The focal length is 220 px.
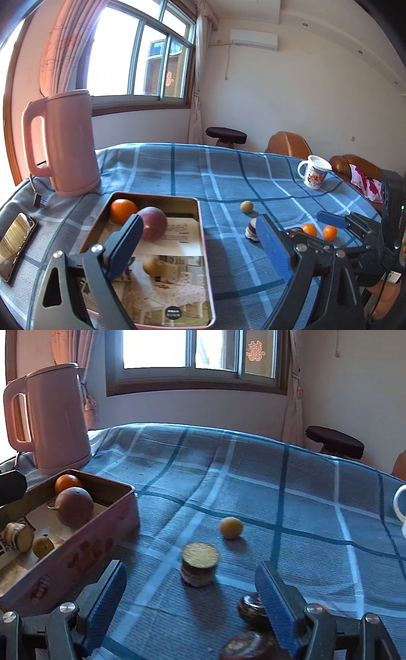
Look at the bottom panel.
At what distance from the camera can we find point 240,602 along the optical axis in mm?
151

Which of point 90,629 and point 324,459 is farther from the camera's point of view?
point 324,459

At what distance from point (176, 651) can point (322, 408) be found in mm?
2602

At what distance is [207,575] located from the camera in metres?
0.183

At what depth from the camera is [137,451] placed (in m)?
0.436

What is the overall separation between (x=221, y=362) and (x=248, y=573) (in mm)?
1787

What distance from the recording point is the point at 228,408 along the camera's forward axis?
1665mm

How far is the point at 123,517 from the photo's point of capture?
0.232 m

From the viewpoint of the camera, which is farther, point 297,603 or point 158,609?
point 158,609

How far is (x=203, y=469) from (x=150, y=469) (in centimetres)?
10.1

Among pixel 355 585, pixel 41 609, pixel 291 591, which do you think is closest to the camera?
pixel 291 591

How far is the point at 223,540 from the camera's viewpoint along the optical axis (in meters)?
0.249

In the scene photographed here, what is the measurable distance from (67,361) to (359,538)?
1.205m

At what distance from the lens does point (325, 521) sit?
28.8cm

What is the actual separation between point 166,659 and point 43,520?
0.814 ft

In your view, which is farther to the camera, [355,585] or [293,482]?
[293,482]

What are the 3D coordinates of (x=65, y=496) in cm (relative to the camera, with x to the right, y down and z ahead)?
(-16.3, 0.0, 22.4)

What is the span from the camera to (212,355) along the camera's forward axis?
1.469 m

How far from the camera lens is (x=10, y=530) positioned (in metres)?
0.182

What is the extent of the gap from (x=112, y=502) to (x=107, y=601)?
0.735ft

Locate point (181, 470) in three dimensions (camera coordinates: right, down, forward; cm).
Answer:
(-3.9, -4.3, 39.0)

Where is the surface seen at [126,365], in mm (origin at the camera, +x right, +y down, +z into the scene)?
(-444, -789, 1096)

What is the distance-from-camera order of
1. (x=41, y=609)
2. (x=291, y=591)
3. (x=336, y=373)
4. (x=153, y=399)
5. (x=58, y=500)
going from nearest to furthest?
1. (x=291, y=591)
2. (x=41, y=609)
3. (x=58, y=500)
4. (x=153, y=399)
5. (x=336, y=373)
